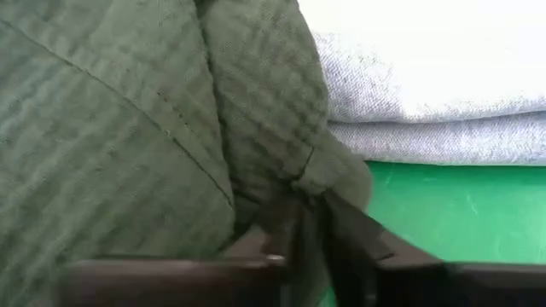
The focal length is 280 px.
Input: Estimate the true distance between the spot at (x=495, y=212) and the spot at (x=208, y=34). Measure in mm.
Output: Looks like 130 millimetres.
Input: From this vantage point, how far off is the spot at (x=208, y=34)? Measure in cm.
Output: Looks like 7.4 centimetres.
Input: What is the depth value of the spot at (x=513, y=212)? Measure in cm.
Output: 11.3 centimetres or so.
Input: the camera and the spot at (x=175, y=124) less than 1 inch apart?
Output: nope
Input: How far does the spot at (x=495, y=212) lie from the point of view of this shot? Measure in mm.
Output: 114 millimetres or so.
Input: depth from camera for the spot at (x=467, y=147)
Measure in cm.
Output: It's about 10.9 centimetres away.
